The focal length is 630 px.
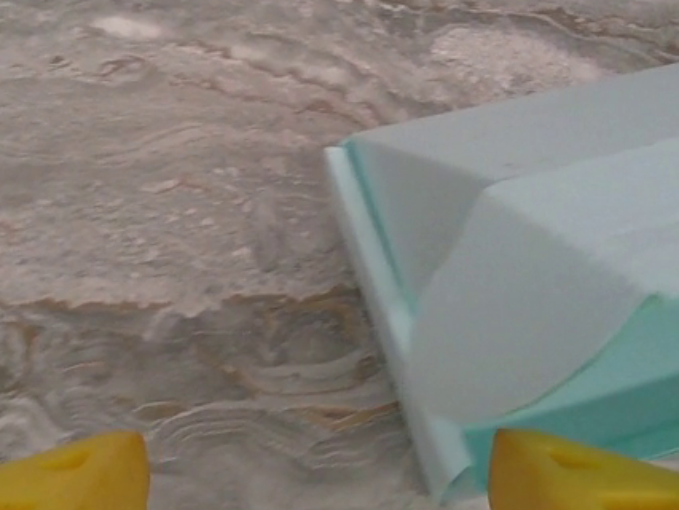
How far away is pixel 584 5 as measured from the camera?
0.286 m

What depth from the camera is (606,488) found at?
73mm

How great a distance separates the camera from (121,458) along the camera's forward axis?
3.25 inches

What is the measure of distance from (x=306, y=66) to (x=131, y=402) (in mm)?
153

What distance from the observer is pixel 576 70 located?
0.266 metres

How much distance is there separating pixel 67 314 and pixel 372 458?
0.364ft

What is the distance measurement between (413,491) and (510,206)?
0.398ft

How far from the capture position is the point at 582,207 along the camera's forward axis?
0.085 m

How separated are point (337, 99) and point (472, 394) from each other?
188 millimetres

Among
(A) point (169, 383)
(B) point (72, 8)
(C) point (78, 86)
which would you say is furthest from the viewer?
(B) point (72, 8)

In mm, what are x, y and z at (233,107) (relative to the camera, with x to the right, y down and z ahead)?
(-43, -60, 252)

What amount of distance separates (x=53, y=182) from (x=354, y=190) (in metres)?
0.124

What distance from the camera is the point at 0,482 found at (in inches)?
2.87

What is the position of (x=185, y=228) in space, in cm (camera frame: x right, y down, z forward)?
(-5.6, -1.0, 22.5)

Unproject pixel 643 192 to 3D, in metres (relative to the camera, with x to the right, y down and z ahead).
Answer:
(0.042, -0.009, 0.087)

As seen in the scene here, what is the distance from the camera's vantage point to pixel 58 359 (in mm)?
200

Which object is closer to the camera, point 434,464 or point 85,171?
point 434,464

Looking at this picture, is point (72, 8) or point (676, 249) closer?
point (676, 249)

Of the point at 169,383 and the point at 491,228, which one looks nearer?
the point at 491,228

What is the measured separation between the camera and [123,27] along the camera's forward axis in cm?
27.3

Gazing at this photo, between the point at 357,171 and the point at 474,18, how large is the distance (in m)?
0.135

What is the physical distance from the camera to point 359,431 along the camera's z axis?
19.3 cm

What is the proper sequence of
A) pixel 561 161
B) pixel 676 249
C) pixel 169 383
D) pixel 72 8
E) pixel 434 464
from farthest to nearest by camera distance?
pixel 72 8, pixel 169 383, pixel 434 464, pixel 561 161, pixel 676 249
